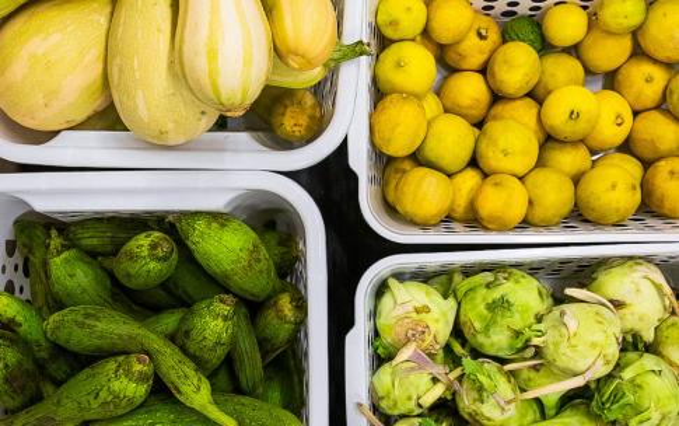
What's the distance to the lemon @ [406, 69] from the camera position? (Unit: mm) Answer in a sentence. The depth of the lemon @ [406, 69] is 1052 mm.
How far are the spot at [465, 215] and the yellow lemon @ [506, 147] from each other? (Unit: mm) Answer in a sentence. Taking depth into account, the spot at [465, 215] and the yellow lemon @ [506, 147] are 74 mm apart.
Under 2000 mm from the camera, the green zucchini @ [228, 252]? Yep.
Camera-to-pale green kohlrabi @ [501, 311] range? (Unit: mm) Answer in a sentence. From the viewpoint of this photo, the pale green kohlrabi @ [501, 311] is 978 mm away.
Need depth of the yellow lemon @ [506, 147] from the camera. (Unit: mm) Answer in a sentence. From the viewpoint of this photo, the yellow lemon @ [506, 147] is 1054 mm away.
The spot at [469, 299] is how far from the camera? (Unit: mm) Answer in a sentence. The distance between the lens and the spot at [469, 299] is 998 mm.
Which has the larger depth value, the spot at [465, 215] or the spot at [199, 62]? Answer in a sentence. Of the spot at [465, 215] and the spot at [199, 62], the one farther from the camera is the spot at [465, 215].
